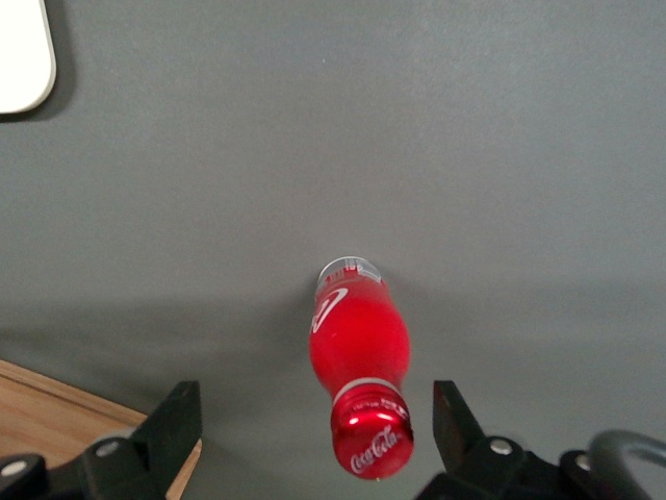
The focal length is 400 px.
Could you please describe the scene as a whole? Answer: A red bottle with white lettering stands on a smooth grey surface, with its cap towards the camera. The black parts of a gripper enter from the lower left and lower right, and a piece of light brown wood lies at the lower left. Part of a white object with a rounded corner is visible at the upper left.
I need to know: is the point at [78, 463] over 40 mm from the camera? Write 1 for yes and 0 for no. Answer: 1
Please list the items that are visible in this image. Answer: The visible items are a red Coca-Cola bottle, a wooden object, a white object with a rounded corner, a grey surface, and black gripper parts.
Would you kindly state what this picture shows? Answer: The picture shows a red Coca-Cola bottle on a plain grey surface, viewed from above between the black jaws of a gripper.
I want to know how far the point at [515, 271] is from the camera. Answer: Around 310 mm.
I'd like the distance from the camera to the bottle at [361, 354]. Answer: Around 169 mm.
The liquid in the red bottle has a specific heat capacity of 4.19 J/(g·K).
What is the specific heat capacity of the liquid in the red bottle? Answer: The specific heat capacity of the liquid in the red bottle is 4.19 J/(g·K).
